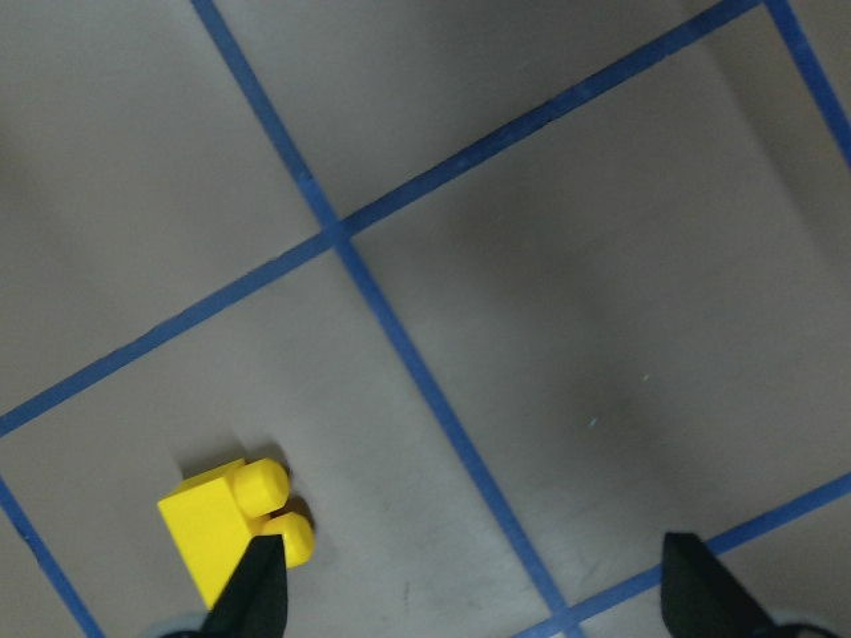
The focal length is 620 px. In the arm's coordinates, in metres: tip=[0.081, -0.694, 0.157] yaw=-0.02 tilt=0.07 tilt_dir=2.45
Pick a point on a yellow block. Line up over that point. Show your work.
Yellow block: pixel (220, 508)
Spot straight below the gripper: (472, 409)
Offset right in the picture ≈ -0.124 m
Offset up in the picture ≈ -0.041 m
Picture right, in the arm's axes = (cos(yaw), sin(yaw)) = (cos(-0.02), sin(-0.02)) = (1.000, -0.020)
Picture up, in the arm's axes = (-sin(yaw), cos(yaw)) = (0.020, 1.000)
Move = offset right × picture right + offset up × picture up = -0.124 × (1.000, -0.020) + (-0.041) × (0.020, 1.000) = (-0.125, -0.039) m
Target = tip + move = (0.081, -0.694) + (-0.125, -0.039) = (-0.044, -0.733) m
Distance to move = √((-0.125)² + (-0.039)²) = 0.131 m
Lined up already (within 0.02 m)? 0.131 ≥ 0.02, so no
